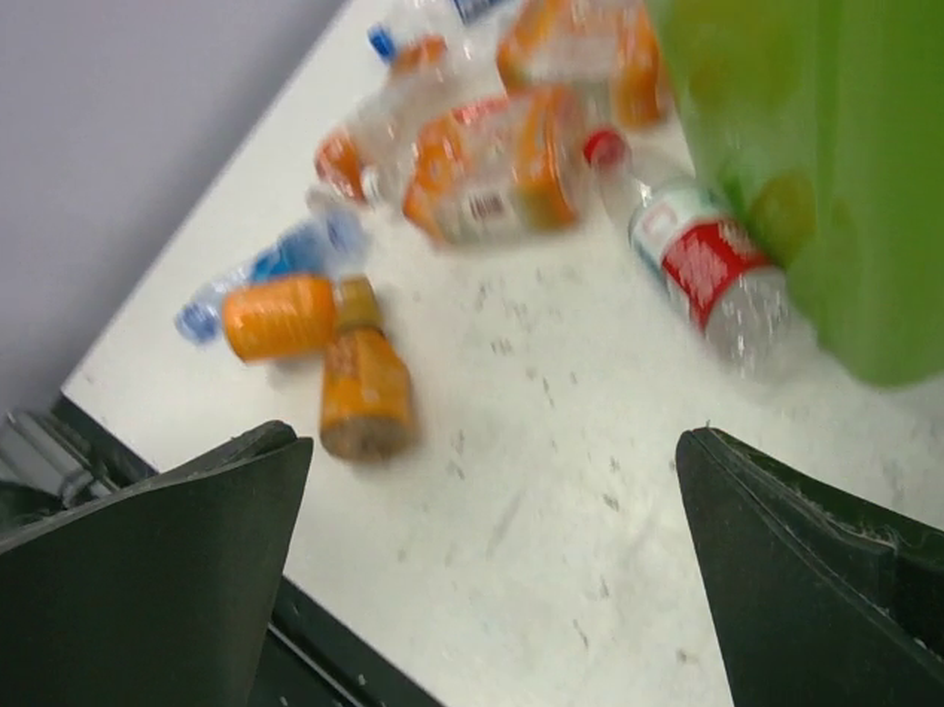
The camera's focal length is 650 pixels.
[request] Quick check: width of the orange bottle near (x=365, y=413)? (in inches)
[reply] 2.4
[request] please estimate depth for the red cap near (x=606, y=149)
(in inches)
[reply] 19.1
[request] Looking at this photo, what's the depth of the orange bottle near (x=365, y=413)? (in inches)
[reply] 17.3
